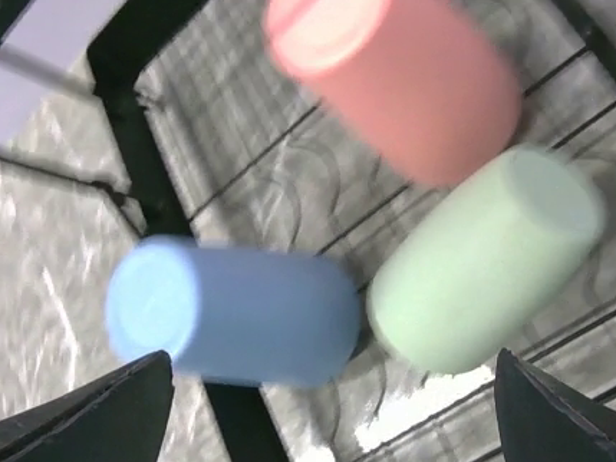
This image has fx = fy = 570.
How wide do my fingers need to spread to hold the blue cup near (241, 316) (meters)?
0.067 meters.
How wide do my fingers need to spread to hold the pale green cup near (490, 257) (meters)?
0.067 meters.
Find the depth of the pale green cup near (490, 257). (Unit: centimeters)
24.1 centimeters.
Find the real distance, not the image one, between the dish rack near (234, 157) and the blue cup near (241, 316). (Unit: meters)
0.220 meters.
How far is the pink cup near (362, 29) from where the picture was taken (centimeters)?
21.0 centimeters.
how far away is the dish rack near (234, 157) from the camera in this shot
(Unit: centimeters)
44.4 centimeters.
